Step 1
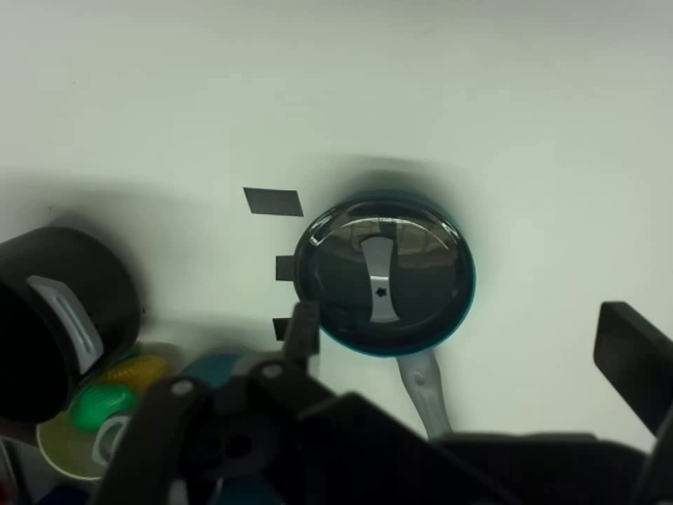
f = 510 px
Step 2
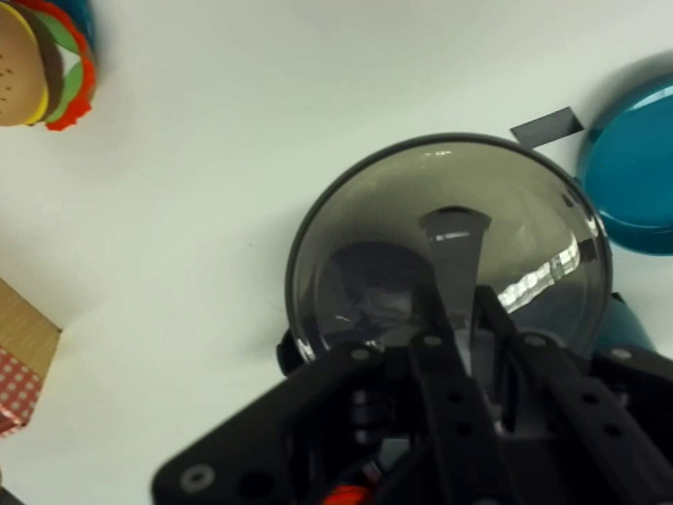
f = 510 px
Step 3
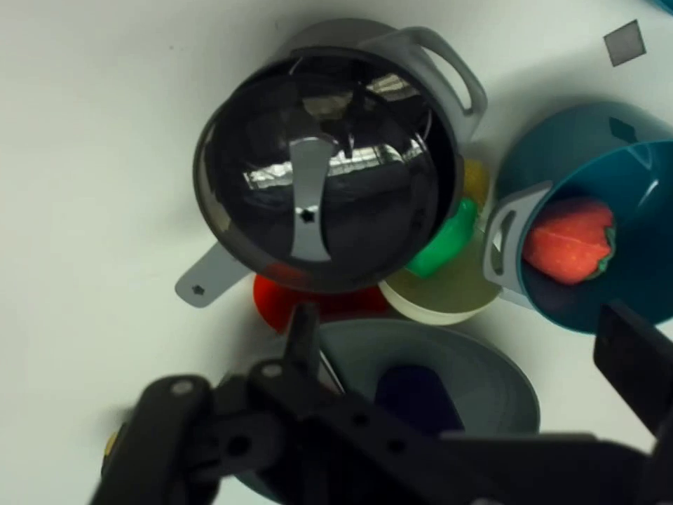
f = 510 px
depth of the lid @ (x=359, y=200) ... 22.6 centimetres
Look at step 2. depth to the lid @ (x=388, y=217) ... 17.6 centimetres
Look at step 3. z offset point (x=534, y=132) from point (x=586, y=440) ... 19.7 centimetres
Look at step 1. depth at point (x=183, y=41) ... 31.9 centimetres
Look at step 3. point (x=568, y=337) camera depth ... 38.8 centimetres
